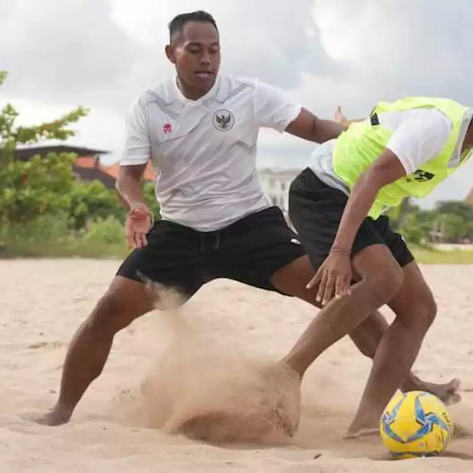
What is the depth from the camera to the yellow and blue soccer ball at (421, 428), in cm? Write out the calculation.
Edges: (379, 424), (452, 424)
Physical span across the line of sight ~ 25.9 cm
Span in the image = 452 - 379 = 73 px
Focal length ~ 910 px
Distance = focal length * physical span / span in the image = 910 * 25.9 / 73 = 322.9 cm
